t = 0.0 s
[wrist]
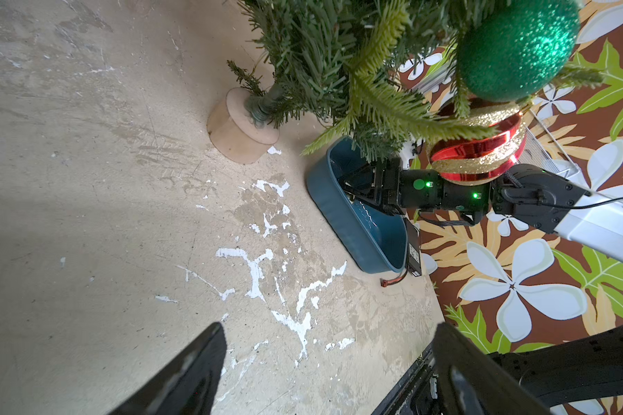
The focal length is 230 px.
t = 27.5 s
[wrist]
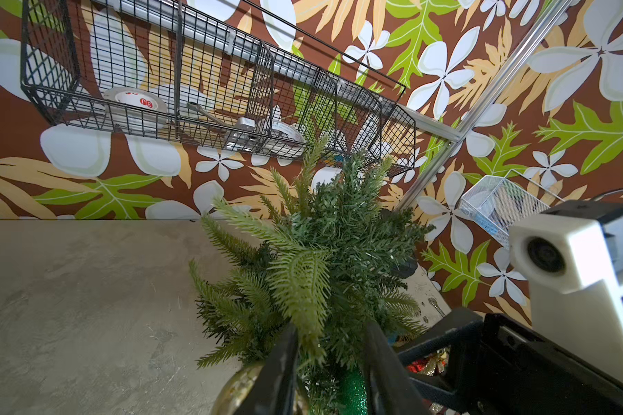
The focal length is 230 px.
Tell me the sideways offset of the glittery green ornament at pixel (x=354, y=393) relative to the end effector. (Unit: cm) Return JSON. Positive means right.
{"right_cm": 2.1}

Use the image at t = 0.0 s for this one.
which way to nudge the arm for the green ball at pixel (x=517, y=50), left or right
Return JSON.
{"estimate": "right"}

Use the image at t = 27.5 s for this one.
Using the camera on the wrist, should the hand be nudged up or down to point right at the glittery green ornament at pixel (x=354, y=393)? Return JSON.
{"estimate": "down"}

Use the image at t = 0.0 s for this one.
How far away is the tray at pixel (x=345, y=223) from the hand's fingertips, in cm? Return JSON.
{"estimate_cm": 29.2}

